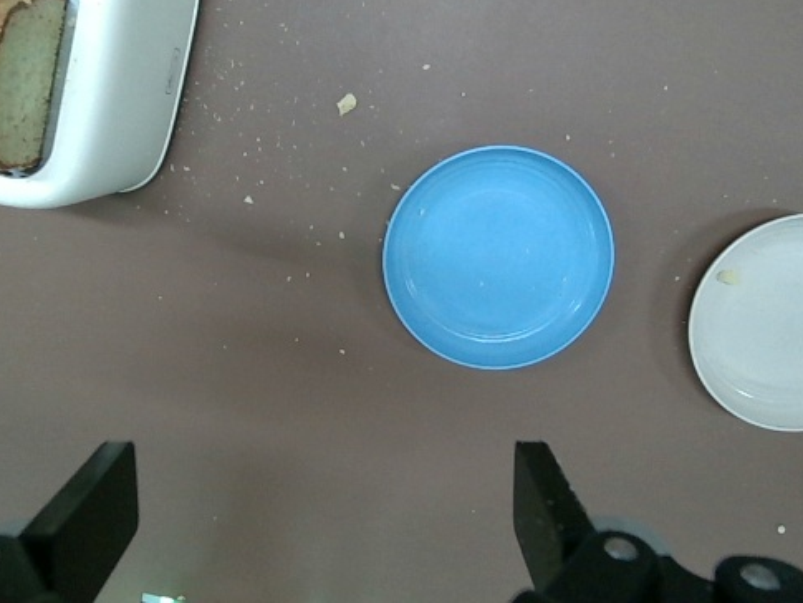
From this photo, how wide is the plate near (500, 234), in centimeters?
I'd say 19.8 centimeters.
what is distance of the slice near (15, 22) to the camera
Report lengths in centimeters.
34.9 centimeters.
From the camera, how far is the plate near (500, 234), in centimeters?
Approximately 56.7 centimeters.
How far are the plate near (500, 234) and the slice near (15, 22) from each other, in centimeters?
That's roughly 39.9 centimeters.
